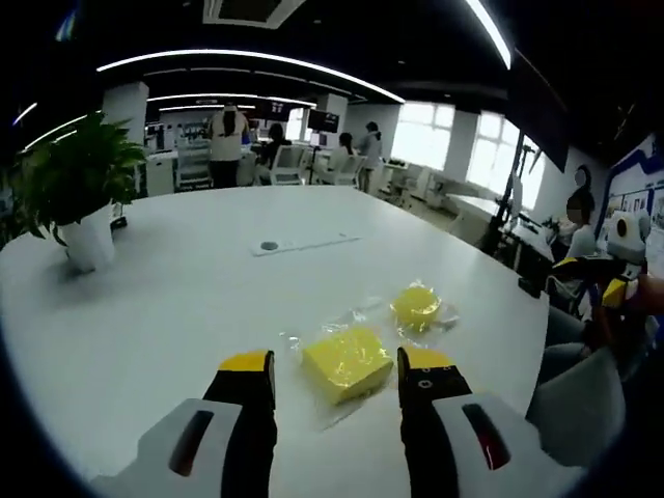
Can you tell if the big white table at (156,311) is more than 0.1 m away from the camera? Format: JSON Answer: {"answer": true}
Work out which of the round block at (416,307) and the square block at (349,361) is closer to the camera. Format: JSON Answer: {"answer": "square block"}
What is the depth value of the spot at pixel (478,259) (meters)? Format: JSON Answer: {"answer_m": 0.639}
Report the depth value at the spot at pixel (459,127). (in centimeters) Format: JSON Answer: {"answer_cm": 391.7}
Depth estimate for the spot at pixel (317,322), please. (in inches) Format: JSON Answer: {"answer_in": 12.7}
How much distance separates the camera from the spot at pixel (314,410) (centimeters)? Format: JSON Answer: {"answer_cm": 19.5}
